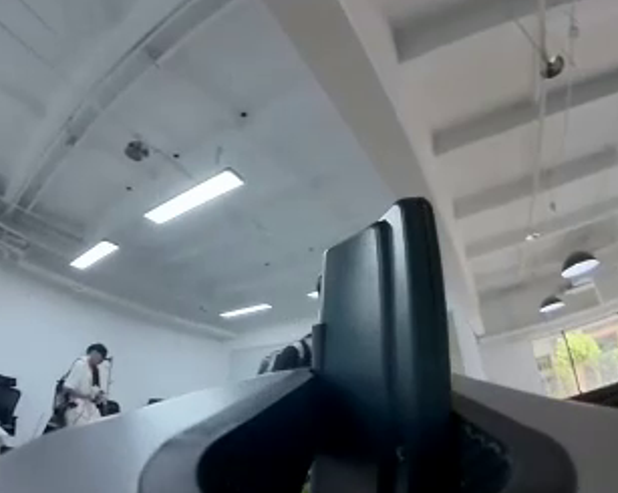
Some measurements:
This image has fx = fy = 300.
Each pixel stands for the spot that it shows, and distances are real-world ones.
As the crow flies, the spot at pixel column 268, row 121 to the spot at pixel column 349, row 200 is 1.80 m.
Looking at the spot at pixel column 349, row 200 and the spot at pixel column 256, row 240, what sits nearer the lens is the spot at pixel column 349, row 200.
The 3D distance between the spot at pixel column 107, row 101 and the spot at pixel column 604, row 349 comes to 10.01 m.
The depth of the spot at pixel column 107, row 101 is 2.54 m.
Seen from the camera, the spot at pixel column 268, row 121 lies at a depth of 3.12 m.
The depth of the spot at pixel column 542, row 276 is 6.32 m.
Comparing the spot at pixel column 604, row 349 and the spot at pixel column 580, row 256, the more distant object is the spot at pixel column 604, row 349.
